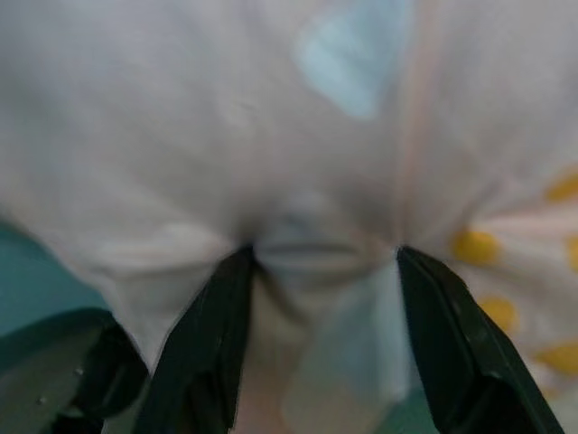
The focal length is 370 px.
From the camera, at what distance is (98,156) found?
87 mm

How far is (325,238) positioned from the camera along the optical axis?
0.318 ft

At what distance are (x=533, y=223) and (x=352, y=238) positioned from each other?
0.153ft

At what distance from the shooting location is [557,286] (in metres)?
0.095

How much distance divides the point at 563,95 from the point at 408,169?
0.036 m

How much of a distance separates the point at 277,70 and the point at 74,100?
0.151 feet

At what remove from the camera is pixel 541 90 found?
79 mm

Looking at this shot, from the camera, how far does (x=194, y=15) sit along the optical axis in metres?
0.073

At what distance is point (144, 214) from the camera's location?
95 mm

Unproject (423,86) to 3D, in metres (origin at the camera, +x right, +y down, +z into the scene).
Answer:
(0.028, -0.027, 0.077)

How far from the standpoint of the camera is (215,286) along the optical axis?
0.084 meters

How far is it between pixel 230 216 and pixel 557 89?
0.081 meters

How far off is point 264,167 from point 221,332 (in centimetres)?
3.9

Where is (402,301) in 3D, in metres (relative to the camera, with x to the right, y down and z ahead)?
(0.032, 0.025, 0.104)

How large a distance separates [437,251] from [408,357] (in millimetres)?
32

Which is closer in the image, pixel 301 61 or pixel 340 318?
pixel 301 61

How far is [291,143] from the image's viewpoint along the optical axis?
0.085 m

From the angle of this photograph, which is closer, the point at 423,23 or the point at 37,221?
the point at 423,23

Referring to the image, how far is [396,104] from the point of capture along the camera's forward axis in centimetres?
7.9

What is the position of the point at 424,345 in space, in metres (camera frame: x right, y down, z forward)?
(0.032, 0.032, 0.087)

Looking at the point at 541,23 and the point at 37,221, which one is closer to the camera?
the point at 541,23
